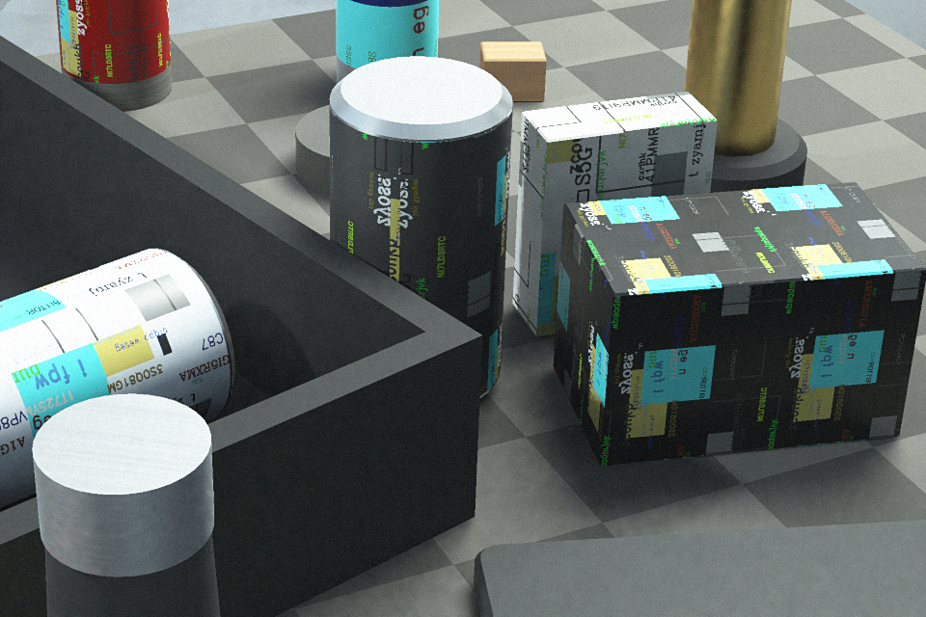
Query: In three-dimensional space, how far apart are the point at (614, 274) and the box @ (734, 321) in millimeters? Answer in JSON.
Result: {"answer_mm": 46}
Query: Give the depth of the block @ (516, 67) relative to the camera. (Unit: millimeters) Answer in JSON.
Result: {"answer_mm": 999}
Query: Estimate the true distance between the can @ (427, 185) and the block @ (516, 67). (Unit: millimeters) Answer in JSON.
Result: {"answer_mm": 299}
Query: camera to the point at (17, 308) distance pls
(Unit: millimeters) Answer in JSON.
Result: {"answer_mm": 693}
